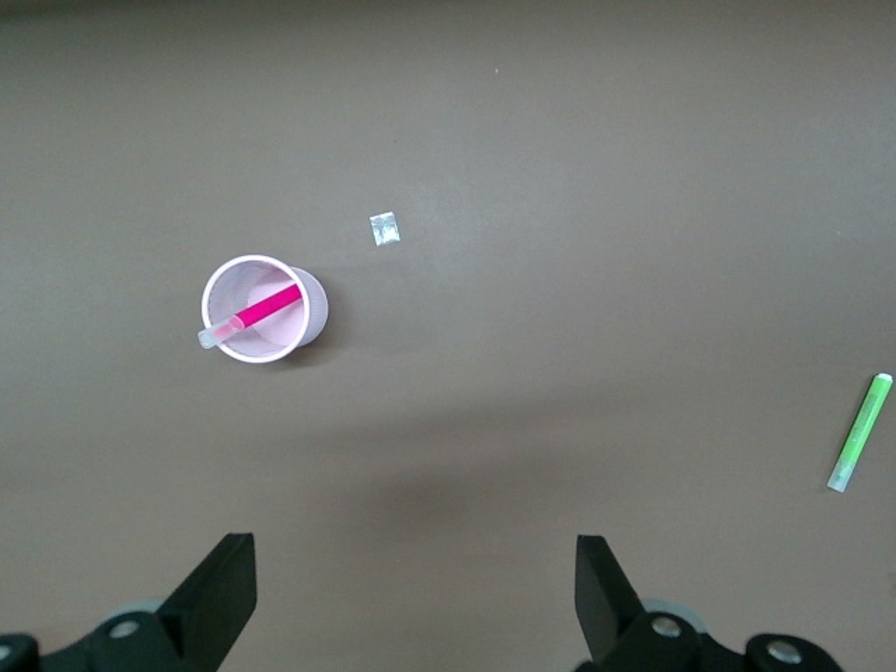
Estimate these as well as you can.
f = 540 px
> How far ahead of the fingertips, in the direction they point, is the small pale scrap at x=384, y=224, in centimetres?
Something like 38.8 centimetres.
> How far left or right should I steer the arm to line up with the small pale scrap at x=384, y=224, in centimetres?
My estimate is 5.8 centimetres left.
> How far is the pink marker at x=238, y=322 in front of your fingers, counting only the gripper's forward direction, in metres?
Approx. 0.297 metres.
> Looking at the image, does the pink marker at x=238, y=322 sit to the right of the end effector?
no
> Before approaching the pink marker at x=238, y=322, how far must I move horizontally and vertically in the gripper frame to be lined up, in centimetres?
It's 17.0 centimetres left and 5.3 centimetres up.
